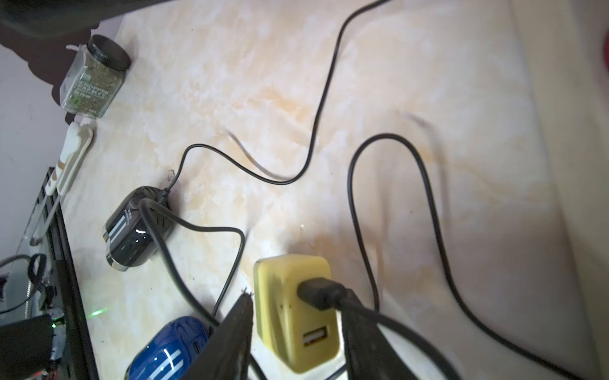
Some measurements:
distance gripper fingertips→the yellow charger (m)?
Approximately 0.009 m.
